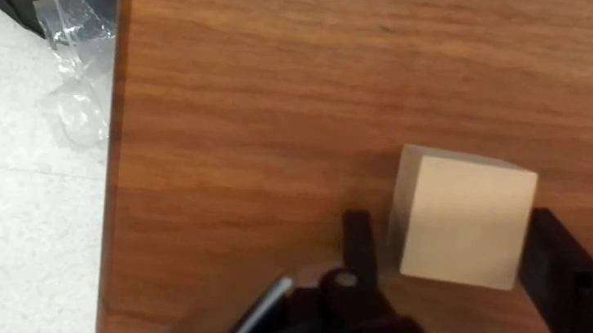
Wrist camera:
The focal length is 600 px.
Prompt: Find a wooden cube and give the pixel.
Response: (466, 226)

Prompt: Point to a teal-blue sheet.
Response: not in the image

